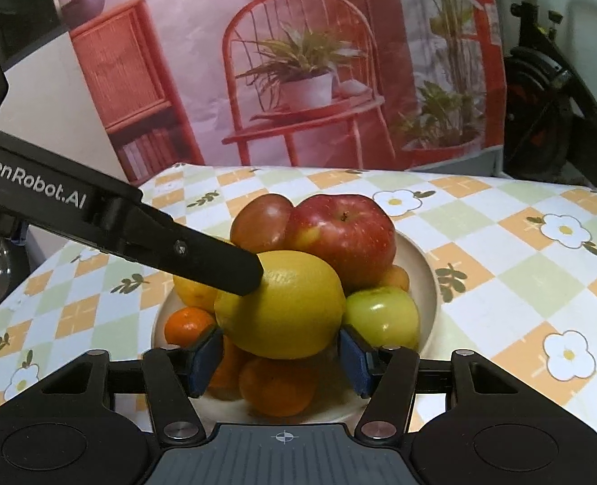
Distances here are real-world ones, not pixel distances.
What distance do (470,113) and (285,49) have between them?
24.98 inches

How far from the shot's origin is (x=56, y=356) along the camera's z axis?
244 millimetres

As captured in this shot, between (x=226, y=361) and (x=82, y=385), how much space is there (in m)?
0.112

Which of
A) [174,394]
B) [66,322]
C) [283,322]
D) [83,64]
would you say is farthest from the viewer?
[83,64]

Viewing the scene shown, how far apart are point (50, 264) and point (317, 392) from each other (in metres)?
0.451

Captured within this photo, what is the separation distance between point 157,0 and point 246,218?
2.304ft

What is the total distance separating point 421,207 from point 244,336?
9.72 inches

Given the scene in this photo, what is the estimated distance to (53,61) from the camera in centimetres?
77.8

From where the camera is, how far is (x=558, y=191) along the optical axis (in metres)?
0.287

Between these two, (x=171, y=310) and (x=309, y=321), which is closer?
(x=309, y=321)

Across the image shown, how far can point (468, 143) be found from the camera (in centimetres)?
100.2

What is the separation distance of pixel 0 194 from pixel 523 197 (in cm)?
39.4

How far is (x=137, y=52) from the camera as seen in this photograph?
634mm

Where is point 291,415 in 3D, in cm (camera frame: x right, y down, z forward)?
(-0.3, 9.1, 16.0)

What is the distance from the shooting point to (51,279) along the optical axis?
36.8 cm

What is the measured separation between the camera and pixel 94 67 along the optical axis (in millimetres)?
616

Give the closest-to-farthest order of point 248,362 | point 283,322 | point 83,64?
1. point 283,322
2. point 248,362
3. point 83,64

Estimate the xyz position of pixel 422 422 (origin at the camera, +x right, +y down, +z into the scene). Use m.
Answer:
(0.064, 0.090, 0.143)

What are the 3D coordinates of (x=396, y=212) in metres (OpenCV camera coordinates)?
(0.096, -0.029, 0.319)

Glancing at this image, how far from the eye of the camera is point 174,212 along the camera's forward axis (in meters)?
0.432

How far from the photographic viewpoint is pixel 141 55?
641 mm

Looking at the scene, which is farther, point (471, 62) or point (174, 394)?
point (471, 62)

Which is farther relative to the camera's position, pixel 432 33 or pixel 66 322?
pixel 432 33
